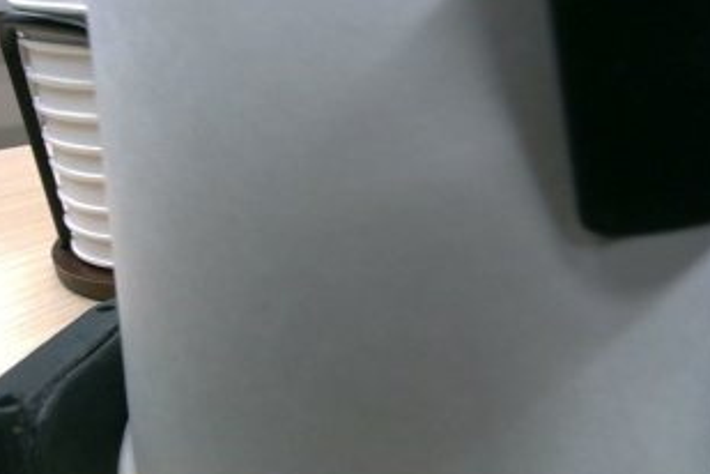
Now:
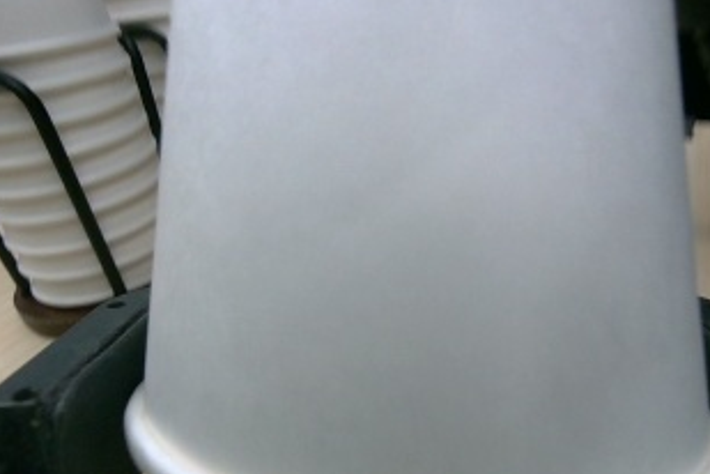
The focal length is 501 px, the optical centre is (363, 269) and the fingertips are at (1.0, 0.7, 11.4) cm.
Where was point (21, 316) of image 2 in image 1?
[55, 266]
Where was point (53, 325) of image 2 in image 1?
[83, 281]
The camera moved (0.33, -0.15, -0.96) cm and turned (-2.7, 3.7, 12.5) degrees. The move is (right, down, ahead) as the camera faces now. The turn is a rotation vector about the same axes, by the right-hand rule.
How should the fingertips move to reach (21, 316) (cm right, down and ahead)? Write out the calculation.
Match in image 1: (55, 266)
Lens distortion: small
Corrected for the turn = (55, 266) rotated by (2.7, -3.7, -12.5) degrees = (14, 315)
Shift in x = 14 − 21 = -7 px, too small to triangulate
Depth by eye ≈ 26.1 cm
Right of the camera ≈ -18.0 cm
Down from the camera ≈ 2.5 cm
From the fingertips = (right, down, depth) − fingertips = (-18.0, 2.5, 26.1) − (1.0, 0.7, 11.4) = (-19.0, 1.8, 14.7) cm
Would closing now pinch that exact spot? no
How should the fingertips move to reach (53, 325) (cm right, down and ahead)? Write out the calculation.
Match in image 1: (83, 281)
Lens distortion: small
Corrected for the turn = (83, 281) rotated by (2.7, -3.7, -12.5) degrees = (47, 324)
Shift in x = 47 − 53 = -6 px, too small to triangulate
Depth by eye ≈ 25.0 cm
Right of the camera = (x − centre x) × depth ÷ focal length = (53 − 363) × 25.0 ÷ 501 = -15.5 cm
Down from the camera = (y − centre y) × depth ÷ focal length = (325 − 269) × 25.0 ÷ 501 = 2.8 cm
From the fingertips = (right, down, depth) − fingertips = (-15.5, 2.8, 25.0) − (1.0, 0.7, 11.4) = (-16.5, 2.1, 13.6) cm
Would closing now pinch that exact spot? no
